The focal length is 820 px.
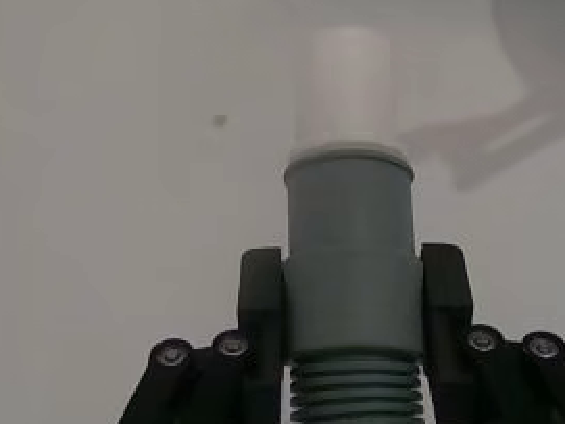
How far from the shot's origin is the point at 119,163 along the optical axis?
27.6 centimetres

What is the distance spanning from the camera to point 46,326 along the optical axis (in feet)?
0.835

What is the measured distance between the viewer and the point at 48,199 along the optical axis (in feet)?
0.905

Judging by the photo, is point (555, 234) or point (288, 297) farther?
point (555, 234)

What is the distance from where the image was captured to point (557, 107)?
253 mm

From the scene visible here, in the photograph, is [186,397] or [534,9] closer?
[186,397]

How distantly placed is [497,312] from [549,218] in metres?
0.033

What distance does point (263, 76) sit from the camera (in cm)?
28.1

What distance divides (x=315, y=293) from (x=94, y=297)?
0.407 feet

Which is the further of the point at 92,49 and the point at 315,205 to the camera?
the point at 92,49

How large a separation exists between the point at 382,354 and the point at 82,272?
139 mm

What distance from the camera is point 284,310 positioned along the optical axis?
15.3 cm

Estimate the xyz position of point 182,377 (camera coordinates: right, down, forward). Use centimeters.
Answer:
(-1.7, 2.8, 14.3)

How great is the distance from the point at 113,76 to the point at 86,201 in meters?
0.050

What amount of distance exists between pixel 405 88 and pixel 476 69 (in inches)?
0.94

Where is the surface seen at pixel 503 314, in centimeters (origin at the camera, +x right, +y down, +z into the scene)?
(6.2, 2.8, 22.7)

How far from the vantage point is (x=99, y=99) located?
0.291 meters

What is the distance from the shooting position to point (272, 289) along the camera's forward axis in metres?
0.154

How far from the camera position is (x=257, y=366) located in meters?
0.148

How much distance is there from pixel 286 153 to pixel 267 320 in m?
0.122

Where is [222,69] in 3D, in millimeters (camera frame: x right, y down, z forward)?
(-21, -49, 286)
